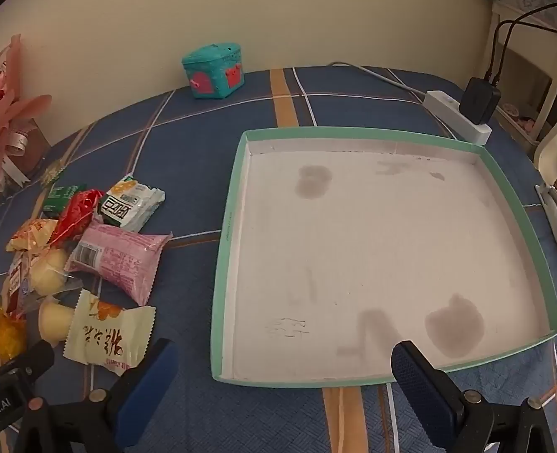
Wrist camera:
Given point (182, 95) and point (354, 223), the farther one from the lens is point (182, 95).
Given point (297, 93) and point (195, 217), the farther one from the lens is point (297, 93).
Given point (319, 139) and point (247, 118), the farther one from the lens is point (247, 118).
